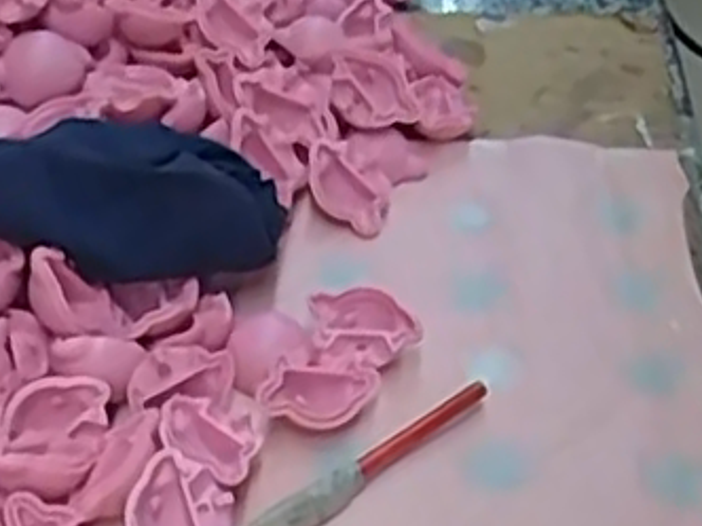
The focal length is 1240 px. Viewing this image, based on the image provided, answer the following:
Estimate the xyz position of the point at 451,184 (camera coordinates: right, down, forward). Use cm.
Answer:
(3.7, -2.9, 46.0)

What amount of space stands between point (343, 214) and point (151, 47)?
0.095 metres

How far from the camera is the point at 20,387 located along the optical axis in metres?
0.369

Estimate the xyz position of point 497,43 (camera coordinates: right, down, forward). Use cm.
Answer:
(6.3, -9.4, 53.0)

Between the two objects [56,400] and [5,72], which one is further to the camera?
[5,72]

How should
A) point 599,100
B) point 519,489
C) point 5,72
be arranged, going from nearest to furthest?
1. point 519,489
2. point 5,72
3. point 599,100

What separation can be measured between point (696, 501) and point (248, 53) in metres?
0.224

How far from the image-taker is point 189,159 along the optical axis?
1.289 feet

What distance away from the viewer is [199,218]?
0.388 metres

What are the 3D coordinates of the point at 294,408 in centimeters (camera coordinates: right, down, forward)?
(-1.7, 4.3, 36.7)

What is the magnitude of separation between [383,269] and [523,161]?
0.263ft

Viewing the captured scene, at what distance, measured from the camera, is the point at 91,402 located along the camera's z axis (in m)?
0.364

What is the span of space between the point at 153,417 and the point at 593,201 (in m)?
0.186

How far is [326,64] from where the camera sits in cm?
46.1

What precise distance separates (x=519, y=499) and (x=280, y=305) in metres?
0.106

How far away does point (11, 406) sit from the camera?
1.188 feet

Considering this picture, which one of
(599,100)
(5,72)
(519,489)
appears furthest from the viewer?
(599,100)

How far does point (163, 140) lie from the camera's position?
39.4cm

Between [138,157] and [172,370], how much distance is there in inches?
2.60

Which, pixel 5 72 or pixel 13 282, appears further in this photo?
pixel 5 72

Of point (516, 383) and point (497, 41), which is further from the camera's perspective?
point (497, 41)

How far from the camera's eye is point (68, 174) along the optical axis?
1.226 feet

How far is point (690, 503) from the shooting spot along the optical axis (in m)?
0.354
